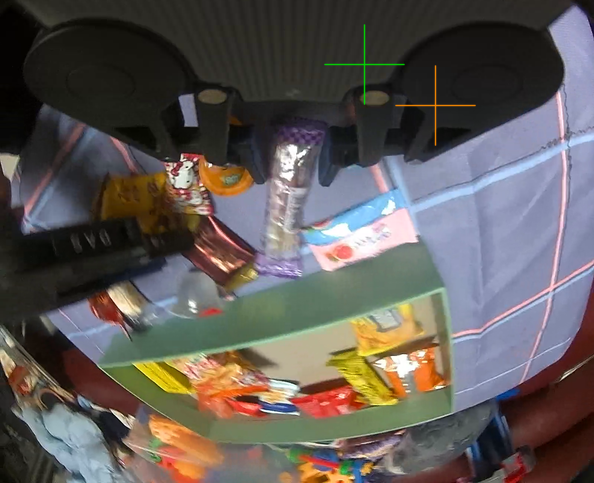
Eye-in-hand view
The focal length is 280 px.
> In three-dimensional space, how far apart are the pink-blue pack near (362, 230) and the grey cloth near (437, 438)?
About 18.9in
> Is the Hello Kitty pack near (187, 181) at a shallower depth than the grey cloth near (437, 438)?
Yes
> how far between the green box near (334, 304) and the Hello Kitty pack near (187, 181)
About 4.9in
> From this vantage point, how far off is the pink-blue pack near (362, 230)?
About 7.0in
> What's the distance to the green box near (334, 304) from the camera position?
About 6.9in
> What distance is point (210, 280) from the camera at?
About 8.4in
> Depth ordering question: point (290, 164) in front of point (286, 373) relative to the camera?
Yes
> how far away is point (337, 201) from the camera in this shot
About 7.1in
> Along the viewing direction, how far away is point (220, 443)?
About 23.8in
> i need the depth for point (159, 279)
About 9.4in
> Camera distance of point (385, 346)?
About 8.8in
